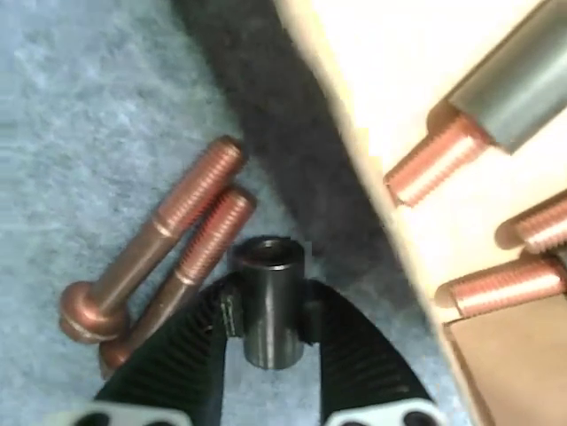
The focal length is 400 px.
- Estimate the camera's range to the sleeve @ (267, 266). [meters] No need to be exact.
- The camera is 0.10 m from the sleeve @ (267, 266).
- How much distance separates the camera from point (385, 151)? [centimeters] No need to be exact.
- It's about 10 cm away.
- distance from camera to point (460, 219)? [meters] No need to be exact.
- Roughly 0.10 m.
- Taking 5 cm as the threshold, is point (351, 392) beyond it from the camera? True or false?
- true
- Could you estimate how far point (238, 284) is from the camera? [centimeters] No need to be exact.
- Estimated at 11 cm.
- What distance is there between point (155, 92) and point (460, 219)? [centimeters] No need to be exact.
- About 8 cm apart.
